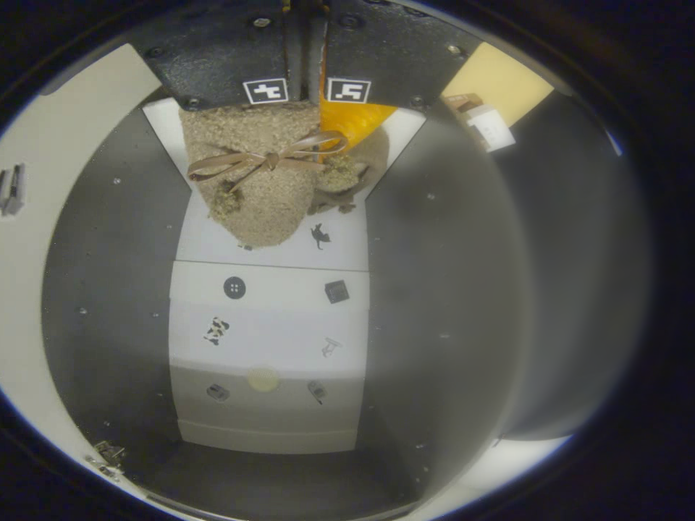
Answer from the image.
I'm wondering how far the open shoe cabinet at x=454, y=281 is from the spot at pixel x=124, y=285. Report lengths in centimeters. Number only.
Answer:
37.5
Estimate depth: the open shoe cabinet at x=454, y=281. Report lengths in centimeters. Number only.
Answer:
21.8
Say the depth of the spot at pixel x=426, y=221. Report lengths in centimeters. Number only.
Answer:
26.7
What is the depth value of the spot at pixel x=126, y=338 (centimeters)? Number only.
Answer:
18.4
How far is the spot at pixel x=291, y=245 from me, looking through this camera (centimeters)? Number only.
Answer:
41.1
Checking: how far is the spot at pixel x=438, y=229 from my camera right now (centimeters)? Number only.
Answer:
24.4
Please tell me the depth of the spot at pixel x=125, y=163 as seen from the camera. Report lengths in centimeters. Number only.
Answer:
15.7
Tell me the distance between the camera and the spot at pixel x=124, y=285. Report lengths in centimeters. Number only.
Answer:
19.3
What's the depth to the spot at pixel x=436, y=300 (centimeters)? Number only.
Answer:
24.3
